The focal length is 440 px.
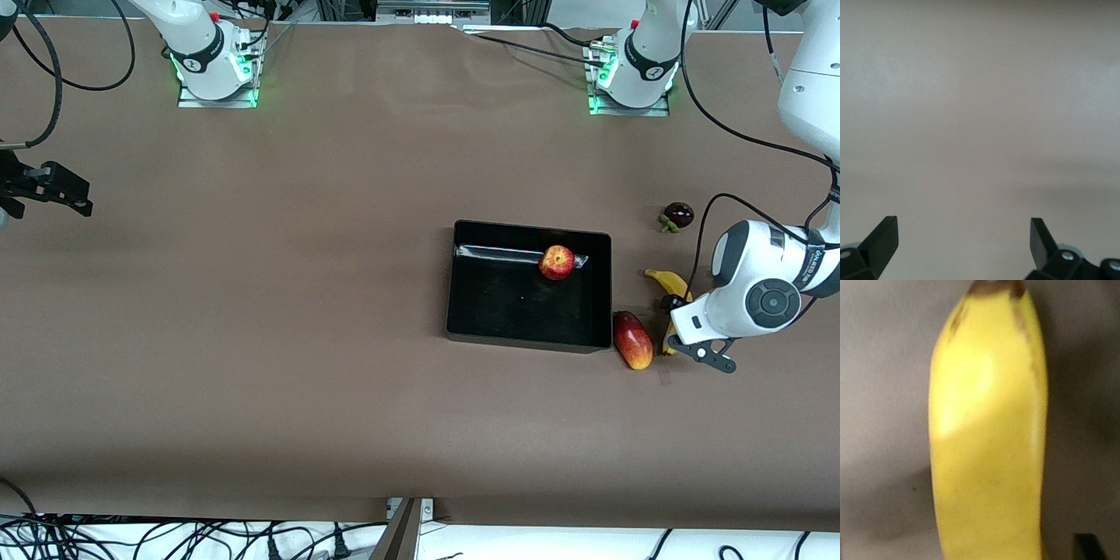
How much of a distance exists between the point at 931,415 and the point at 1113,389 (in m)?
0.063

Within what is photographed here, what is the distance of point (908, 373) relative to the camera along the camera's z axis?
0.150 meters

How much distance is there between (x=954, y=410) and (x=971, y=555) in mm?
47

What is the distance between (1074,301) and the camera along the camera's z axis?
135 mm

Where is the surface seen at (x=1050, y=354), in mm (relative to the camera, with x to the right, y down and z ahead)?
(23, -22, 143)

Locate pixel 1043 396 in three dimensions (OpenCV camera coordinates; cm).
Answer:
(1.8, -0.7, 12.4)

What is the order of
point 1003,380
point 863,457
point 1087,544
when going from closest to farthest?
point 1003,380 < point 1087,544 < point 863,457

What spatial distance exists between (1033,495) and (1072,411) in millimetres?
37

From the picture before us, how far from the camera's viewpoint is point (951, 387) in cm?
12.4

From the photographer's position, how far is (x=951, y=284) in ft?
0.446

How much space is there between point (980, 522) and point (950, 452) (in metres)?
0.024

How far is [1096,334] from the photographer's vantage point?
0.139 meters

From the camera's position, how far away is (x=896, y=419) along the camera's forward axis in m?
0.158

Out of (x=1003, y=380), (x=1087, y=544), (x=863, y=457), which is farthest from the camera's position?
(x=863, y=457)

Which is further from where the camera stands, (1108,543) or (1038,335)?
(1108,543)

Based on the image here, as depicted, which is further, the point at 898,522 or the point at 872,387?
the point at 898,522

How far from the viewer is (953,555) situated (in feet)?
0.452

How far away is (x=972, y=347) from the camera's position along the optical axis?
12.1 cm

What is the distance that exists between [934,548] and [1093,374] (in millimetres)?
95

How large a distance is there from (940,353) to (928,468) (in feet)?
0.179

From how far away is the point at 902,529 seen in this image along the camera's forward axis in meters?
0.178

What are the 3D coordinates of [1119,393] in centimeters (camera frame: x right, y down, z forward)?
(4.8, -0.9, 14.7)
